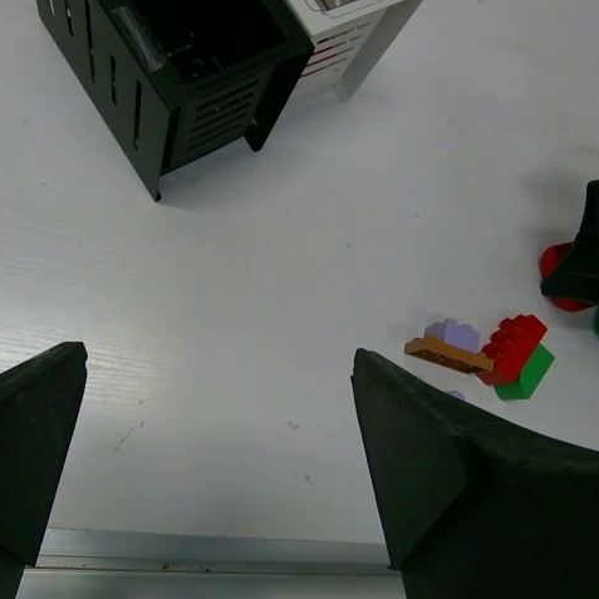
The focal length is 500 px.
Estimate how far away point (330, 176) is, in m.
0.439
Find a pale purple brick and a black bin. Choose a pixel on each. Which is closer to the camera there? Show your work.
Pale purple brick: at (455, 334), depth ≈ 39.9 cm
Black bin: at (145, 72), depth ≈ 27.5 cm
Comparison: 27.5 < 39.9
Closer: black bin
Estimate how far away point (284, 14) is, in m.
0.303
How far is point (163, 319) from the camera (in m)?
0.379
